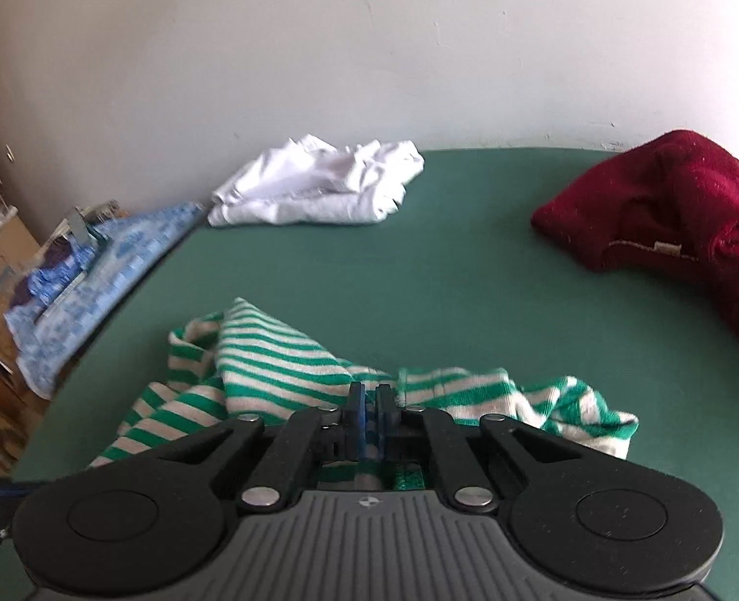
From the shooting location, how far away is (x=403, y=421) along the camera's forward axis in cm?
10.0

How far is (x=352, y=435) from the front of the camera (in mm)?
96

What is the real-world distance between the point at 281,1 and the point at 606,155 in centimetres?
46.9

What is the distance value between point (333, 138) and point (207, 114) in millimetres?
249

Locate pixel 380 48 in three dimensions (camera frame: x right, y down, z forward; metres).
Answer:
(0.014, -0.317, 0.376)

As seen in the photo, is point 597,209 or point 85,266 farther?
point 85,266

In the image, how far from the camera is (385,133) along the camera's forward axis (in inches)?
18.30

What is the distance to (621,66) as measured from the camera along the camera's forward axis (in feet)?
0.893

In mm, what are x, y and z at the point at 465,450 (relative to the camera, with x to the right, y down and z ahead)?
(21, 32, 71)

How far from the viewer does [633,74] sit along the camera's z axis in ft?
0.892

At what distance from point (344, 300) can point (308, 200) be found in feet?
0.493

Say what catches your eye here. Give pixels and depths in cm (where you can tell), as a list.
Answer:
- striped shirt (281,360)
- green worktop (441,287): 26.5 cm

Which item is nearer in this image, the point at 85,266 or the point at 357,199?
the point at 357,199

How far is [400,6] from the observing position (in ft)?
1.070

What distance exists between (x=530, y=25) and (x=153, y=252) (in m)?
0.632

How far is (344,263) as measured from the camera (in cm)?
31.7

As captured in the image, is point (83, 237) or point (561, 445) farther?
point (83, 237)

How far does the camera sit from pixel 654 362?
6.52 inches
